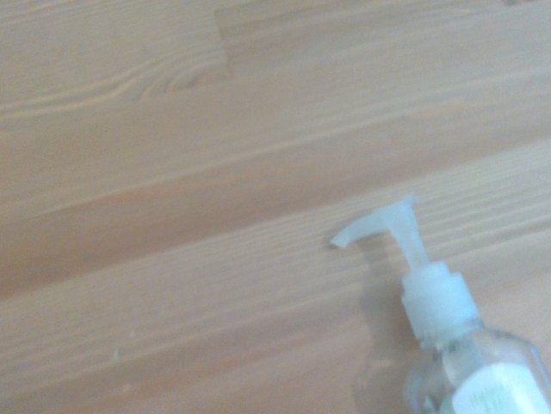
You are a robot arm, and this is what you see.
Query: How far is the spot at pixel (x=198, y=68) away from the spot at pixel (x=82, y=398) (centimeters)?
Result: 18.0 centimetres
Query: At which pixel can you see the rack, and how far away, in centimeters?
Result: I can't answer that: there isn't a rack in the photo.
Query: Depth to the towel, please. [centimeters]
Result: I can't spot any towel.
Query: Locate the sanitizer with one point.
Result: (x=448, y=337)
